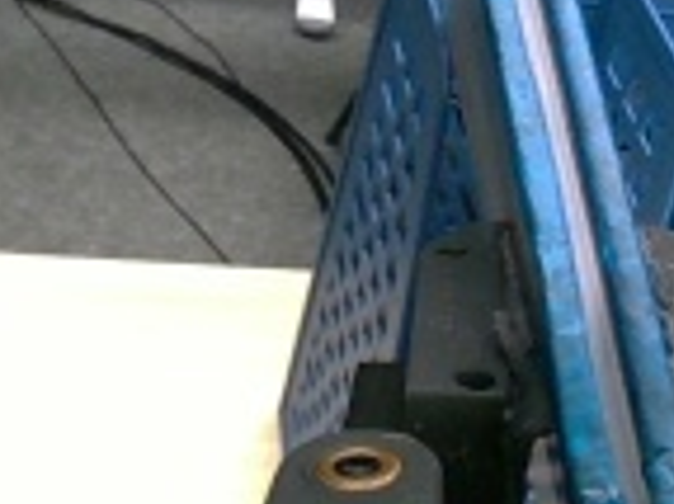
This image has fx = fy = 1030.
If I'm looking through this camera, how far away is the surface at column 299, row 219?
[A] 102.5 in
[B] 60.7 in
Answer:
B
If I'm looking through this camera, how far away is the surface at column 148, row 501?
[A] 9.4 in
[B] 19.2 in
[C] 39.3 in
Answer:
B
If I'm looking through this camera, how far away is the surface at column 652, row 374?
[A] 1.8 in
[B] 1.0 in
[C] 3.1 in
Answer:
C
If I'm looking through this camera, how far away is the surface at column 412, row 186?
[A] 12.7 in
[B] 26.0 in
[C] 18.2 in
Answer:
A
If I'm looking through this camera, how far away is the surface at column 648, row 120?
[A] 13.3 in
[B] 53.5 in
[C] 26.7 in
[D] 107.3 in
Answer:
A
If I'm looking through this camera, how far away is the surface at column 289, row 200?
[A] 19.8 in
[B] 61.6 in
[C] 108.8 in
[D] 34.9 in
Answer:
B
